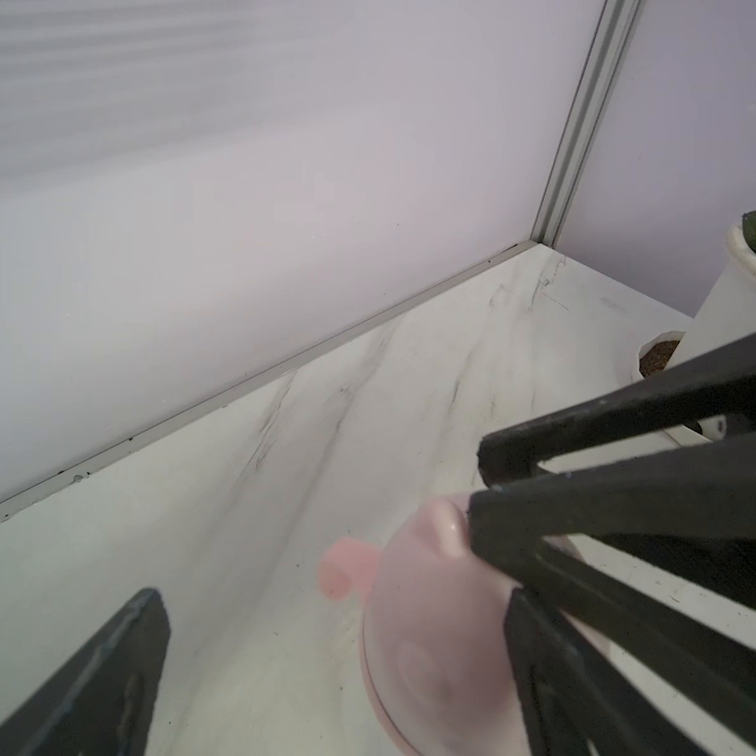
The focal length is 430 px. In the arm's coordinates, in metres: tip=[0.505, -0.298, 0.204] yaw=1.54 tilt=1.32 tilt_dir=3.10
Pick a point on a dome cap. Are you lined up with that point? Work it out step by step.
Dome cap: at (431, 647)
Going straight down, the gripper lands: below the image
Offset right in the image ≈ 0.022 m
Offset up in the image ≈ -0.001 m
Image right, in the arm's axes = (cos(yaw), sin(yaw)) = (cos(1.54), sin(1.54)) = (0.031, 1.000)
Image up, in the arm's axes = (-sin(yaw), cos(yaw)) = (-1.000, 0.031)
Move = offset right × image right + offset up × image up = 0.022 × (0.031, 1.000) + (-0.001) × (-1.000, 0.031) = (0.002, 0.022) m
New position = tip + move = (0.505, -0.298) + (0.002, 0.022) = (0.507, -0.276) m
Distance to move = √(0.002² + 0.022²) = 0.022 m
Lined up (within 0.02 m)? 0.022 ≥ 0.02, so no
